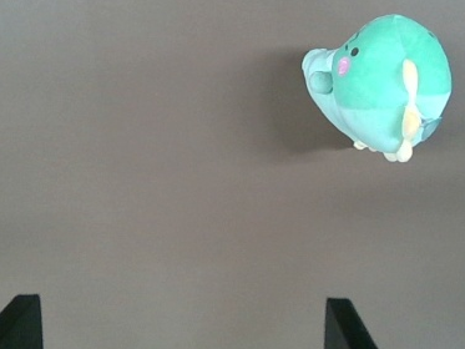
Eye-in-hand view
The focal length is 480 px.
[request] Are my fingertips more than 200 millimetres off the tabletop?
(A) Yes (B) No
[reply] (A)
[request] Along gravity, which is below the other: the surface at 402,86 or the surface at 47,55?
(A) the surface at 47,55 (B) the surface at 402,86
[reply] (A)
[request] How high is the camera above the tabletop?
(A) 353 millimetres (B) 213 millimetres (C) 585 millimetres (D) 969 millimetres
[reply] (C)
